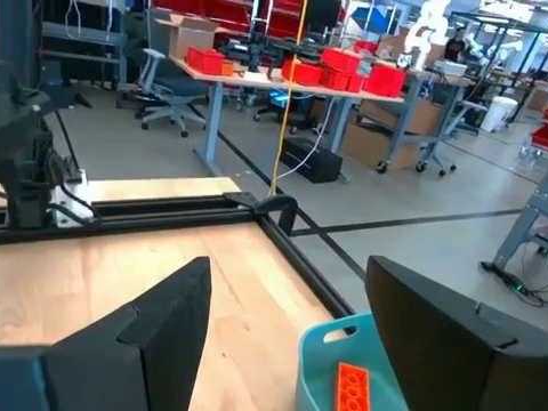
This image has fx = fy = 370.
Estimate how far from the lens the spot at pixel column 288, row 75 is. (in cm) Approximately 266 centimeters
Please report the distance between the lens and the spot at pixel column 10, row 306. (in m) Approximately 0.40 meters
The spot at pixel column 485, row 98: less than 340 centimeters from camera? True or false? False
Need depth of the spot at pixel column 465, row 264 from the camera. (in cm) Approximately 242 centimeters
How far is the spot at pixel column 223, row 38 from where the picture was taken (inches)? Approximately 110 inches
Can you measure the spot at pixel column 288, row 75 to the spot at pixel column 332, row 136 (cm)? Approximately 89 centimeters
